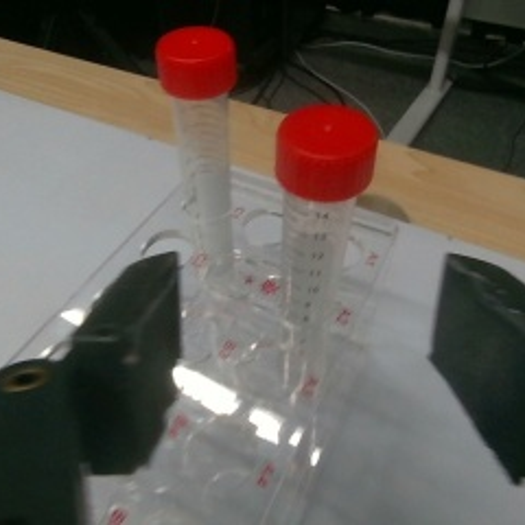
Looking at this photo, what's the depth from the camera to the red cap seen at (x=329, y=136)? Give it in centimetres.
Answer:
Roughly 9.5 cm.
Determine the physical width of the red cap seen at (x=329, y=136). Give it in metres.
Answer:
Roughly 0.020 m.
